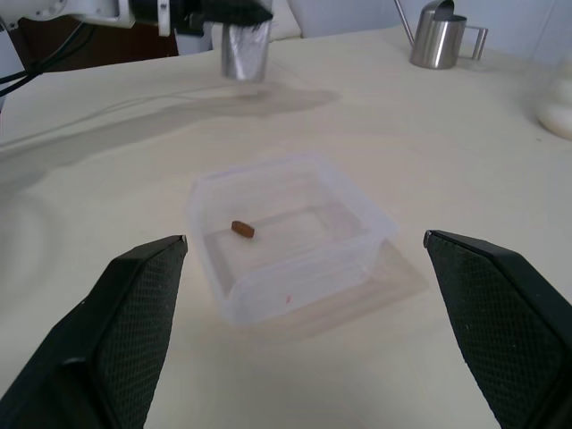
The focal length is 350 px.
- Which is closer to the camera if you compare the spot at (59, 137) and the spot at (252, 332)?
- The spot at (252, 332)
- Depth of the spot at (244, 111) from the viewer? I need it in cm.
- 45.0 cm
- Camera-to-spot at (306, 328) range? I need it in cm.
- 20.7 cm
